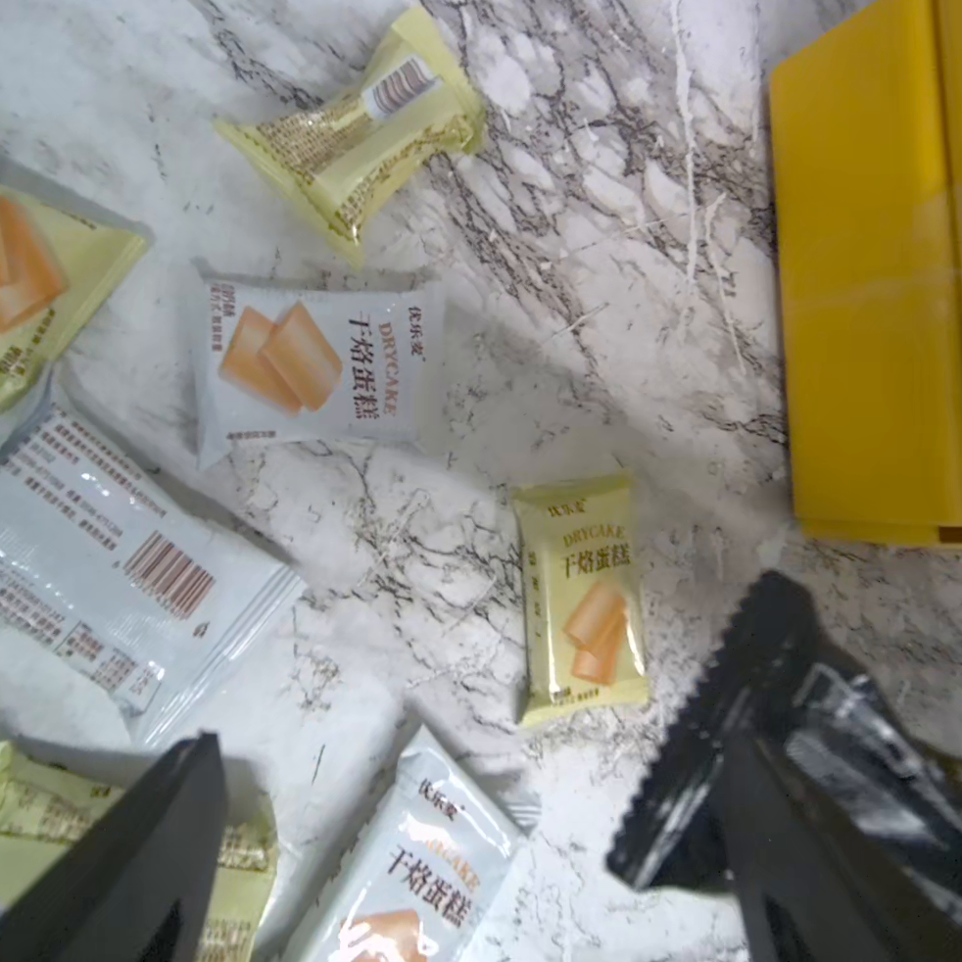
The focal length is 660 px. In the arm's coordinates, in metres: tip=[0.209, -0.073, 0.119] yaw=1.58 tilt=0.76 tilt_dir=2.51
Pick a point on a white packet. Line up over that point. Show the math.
White packet: at (144, 592)
Spot straight below the gripper: (276, 623)
Offset right in the image ≈ -0.037 m
Offset up in the image ≈ 0.013 m
Image right, in the arm's axes = (cos(yaw), sin(yaw)) = (cos(1.58), sin(1.58)) = (-0.009, 1.000)
Image up, in the arm's axes = (-sin(yaw), cos(yaw)) = (-1.000, -0.009)
Move = offset right * image right + offset up * image up = -0.037 * (-0.009, 1.000) + 0.013 * (-1.000, -0.009) = (-0.013, -0.037) m
Goal = tip + move = (0.209, -0.073) + (-0.013, -0.037) = (0.196, -0.110) m
Distance to move = sqrt((-0.013)^2 + (-0.037)^2) = 0.039 m
Lined up before moving (within 0.02 m)? 0.039 >= 0.02, so no
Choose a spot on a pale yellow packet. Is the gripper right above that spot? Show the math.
Pale yellow packet: at (347, 151)
Spot straight below the gripper: (276, 623)
Offset right in the image ≈ 0.011 m
Offset up in the image ≈ 0.129 m
Image right, in the arm's axes = (cos(yaw), sin(yaw)) = (cos(1.58), sin(1.58)) = (-0.009, 1.000)
Image up, in the arm's axes = (-sin(yaw), cos(yaw)) = (-1.000, -0.009)
Move = offset right * image right + offset up * image up = 0.011 * (-0.009, 1.000) + 0.129 * (-1.000, -0.009) = (-0.129, 0.010) m
Goal = tip + move = (0.209, -0.073) + (-0.129, 0.010) = (0.080, -0.063) m
Distance to move = sqrt((-0.129)^2 + 0.010^2) = 0.129 m
Lined up (within 0.02 m)? 0.129 >= 0.02, so no
